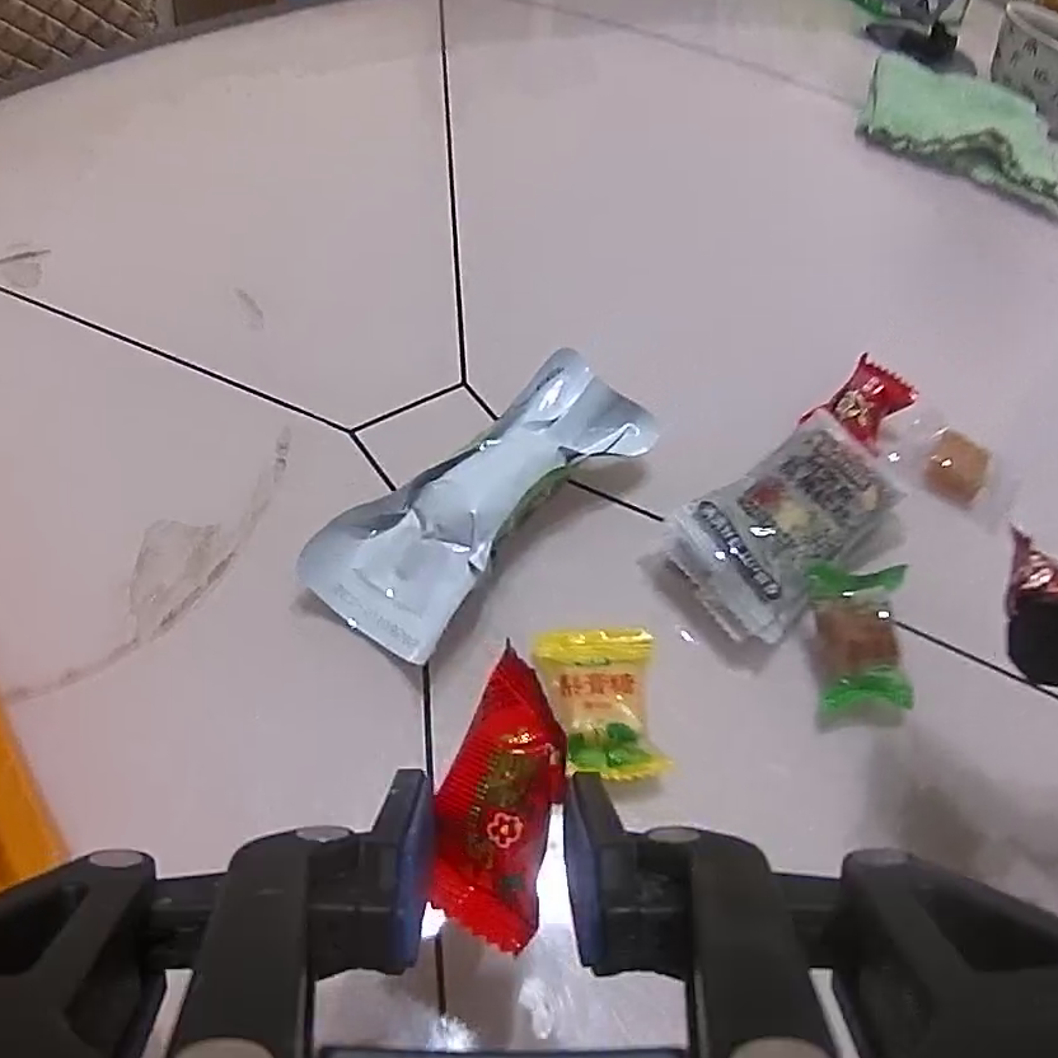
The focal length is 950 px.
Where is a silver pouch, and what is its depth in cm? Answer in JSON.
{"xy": [472, 509], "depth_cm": 26.5}
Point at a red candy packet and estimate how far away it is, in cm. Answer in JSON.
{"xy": [494, 820], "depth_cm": 14.8}
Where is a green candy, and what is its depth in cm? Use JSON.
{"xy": [851, 645], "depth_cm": 25.8}
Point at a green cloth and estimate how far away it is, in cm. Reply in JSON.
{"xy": [961, 127], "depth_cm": 44.7}
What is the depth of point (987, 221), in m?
0.439
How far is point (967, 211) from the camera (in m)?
0.441
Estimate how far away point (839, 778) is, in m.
0.253
